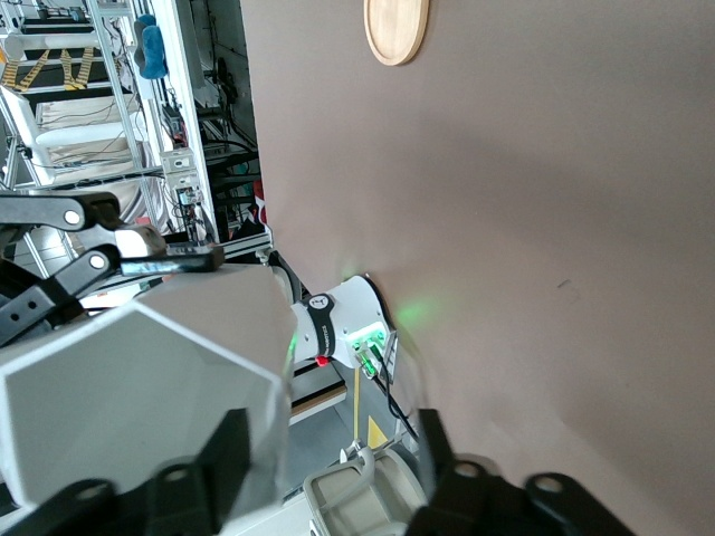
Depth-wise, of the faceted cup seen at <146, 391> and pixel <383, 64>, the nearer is the faceted cup seen at <146, 391>.
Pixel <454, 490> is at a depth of 10.4 cm.
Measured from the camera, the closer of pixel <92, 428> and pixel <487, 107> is pixel <92, 428>.
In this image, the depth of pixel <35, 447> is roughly 15.0 cm.
